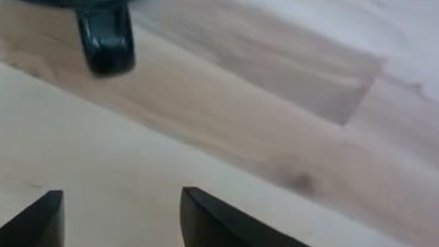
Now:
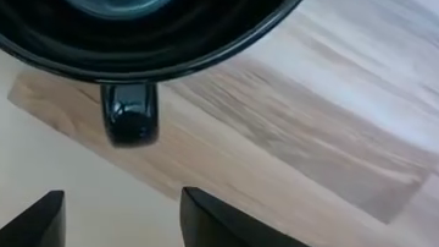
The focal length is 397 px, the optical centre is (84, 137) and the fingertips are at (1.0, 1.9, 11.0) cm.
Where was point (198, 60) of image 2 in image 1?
out of view
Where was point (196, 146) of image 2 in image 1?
[170, 77]
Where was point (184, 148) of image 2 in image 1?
[159, 81]
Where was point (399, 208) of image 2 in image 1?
[352, 111]
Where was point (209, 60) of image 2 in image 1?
out of view
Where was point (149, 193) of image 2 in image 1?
[131, 128]
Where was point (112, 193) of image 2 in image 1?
[97, 133]
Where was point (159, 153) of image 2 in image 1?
[137, 89]
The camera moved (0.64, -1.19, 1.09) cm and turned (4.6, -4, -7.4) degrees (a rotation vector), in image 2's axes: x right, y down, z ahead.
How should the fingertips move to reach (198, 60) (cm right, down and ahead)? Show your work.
Match in image 1: out of view, so can't triangulate
Depth: about 10.9 cm
Right of the camera = (x - centre x) * depth / focal length = (198 - 84) * 10.9 / 397 = 3.1 cm
Down from the camera = (y - centre y) * depth / focal length = (60 - 137) * 10.9 / 397 = -2.1 cm
Offset = (right, down, depth) - fingertips = (3.1, -2.1, 10.9) - (1.0, 1.9, 11.0) = (2.1, -4.0, -0.1) cm
Between the fingers? no
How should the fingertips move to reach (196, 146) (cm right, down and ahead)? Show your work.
Match in image 1: (170, 77)
Lens distortion: small
Without the rotation = (170, 77) rotated by (-4.6, 4, 7.4) degrees = (204, 122)
Parallax in y = 122 - 146 = -24 px
Pixels from centre = 122 - 137 = -15 px
Depth = (focal length * move down - pixels from centre * move ahead) / parallax = (397 * (-1.19) - (-15) * 1.09) / (-24) = (-472.43 - (-16.35)) / (-24) = -456.08 / (-24) = 19.0 cm
Right of the camera = (x - centre x) * depth / focal length = (196 - 84) * 19.0 / 397 = 5.4 cm
Down from the camera = (y - centre y) * depth / focal length = (146 - 137) * 19.0 / 397 = 0.4 cm
Offset = (right, down, depth) - fingertips = (5.4, 0.4, 19.0) - (1.0, 1.9, 11.0) = (4.4, -1.5, 8.0) cm
Between the fingers? no
